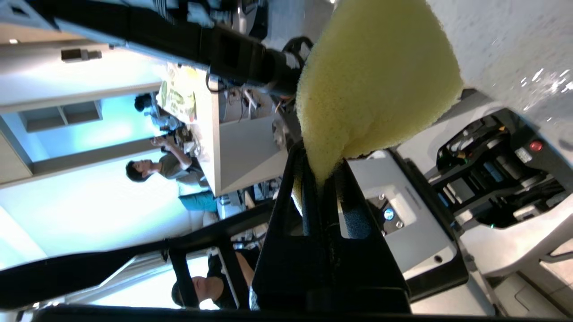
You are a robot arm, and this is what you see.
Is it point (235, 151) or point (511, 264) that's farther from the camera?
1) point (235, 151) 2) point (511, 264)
1)
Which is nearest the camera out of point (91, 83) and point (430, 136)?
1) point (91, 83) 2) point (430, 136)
2)
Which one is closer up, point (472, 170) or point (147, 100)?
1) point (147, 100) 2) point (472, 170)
2)
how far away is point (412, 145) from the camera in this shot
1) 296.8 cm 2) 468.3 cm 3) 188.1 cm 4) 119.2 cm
4)
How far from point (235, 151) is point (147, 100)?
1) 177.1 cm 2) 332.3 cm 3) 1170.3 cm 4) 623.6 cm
2)
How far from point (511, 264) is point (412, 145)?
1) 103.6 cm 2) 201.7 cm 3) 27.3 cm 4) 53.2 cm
4)
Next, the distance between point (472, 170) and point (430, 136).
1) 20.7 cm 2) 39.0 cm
1)
